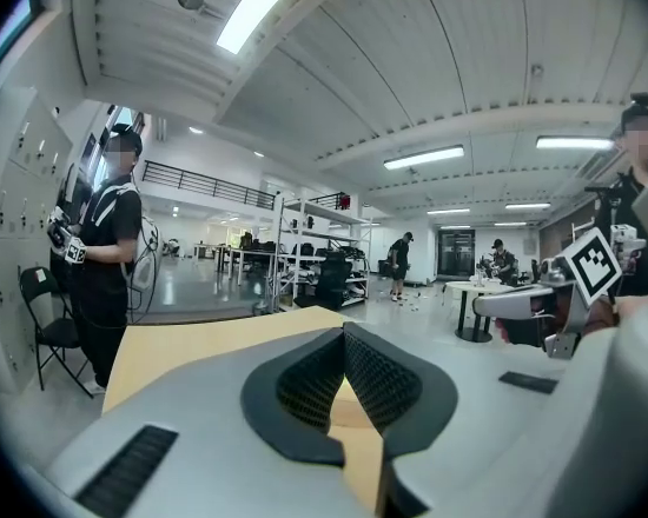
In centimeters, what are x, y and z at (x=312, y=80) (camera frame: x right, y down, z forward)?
(-15.4, -178.3, 129.5)

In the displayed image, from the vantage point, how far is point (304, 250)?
5.779 m

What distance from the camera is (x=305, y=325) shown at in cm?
85.0

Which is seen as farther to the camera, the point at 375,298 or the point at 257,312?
the point at 375,298

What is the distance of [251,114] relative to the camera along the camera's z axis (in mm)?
1831

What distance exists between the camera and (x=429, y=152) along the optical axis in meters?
1.808

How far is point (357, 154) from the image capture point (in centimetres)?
243.3

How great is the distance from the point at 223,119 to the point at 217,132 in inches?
7.37

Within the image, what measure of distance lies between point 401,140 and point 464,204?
12.872 ft

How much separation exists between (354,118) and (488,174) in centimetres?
293.9

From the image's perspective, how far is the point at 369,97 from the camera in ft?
4.701

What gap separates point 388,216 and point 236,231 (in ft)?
16.459

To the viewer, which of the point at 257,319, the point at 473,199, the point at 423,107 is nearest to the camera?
the point at 257,319

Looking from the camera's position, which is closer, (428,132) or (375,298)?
(428,132)

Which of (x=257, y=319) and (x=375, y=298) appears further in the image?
(x=375, y=298)

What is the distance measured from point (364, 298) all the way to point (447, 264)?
12.157 feet

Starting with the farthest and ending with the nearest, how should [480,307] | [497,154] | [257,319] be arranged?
[497,154] → [257,319] → [480,307]

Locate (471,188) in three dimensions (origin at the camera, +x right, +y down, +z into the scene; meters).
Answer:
(3.548, -1.644, 3.255)

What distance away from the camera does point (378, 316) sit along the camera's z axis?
2989 millimetres

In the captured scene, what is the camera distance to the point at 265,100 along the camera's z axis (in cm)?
158.8

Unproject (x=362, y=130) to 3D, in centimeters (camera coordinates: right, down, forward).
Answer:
(49.8, -175.5, 202.1)

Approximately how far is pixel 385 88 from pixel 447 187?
3179 millimetres

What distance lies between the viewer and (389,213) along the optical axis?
196.80 inches
